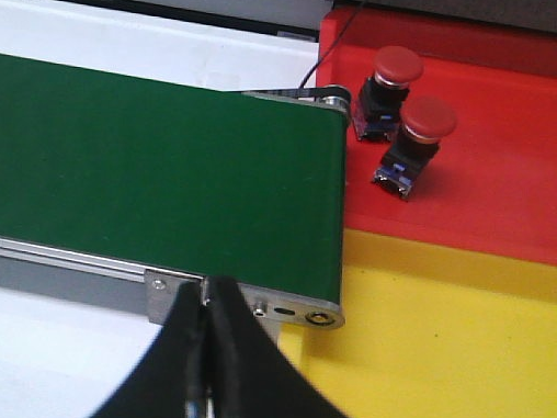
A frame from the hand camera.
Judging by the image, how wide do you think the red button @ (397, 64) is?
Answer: ~3.5 centimeters
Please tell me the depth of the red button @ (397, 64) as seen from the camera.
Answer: ~40.9 centimeters
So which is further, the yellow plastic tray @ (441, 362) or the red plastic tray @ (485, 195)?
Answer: the red plastic tray
